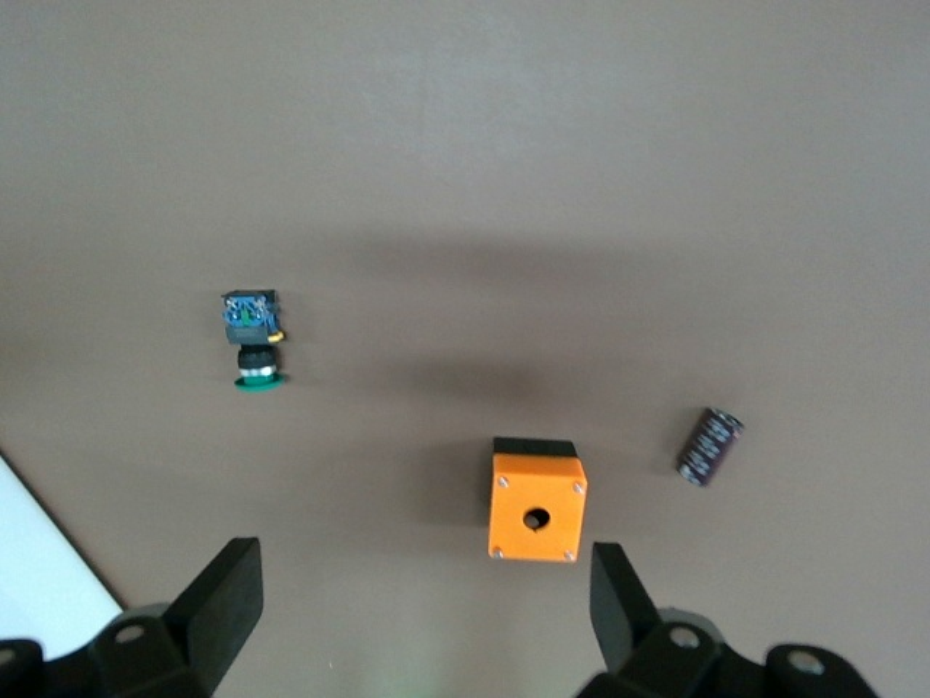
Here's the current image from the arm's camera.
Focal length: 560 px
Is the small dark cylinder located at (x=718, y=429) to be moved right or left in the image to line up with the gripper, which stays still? left
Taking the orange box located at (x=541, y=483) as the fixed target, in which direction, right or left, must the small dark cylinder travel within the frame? left
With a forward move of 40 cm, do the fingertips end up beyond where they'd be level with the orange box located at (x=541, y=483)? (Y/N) Y
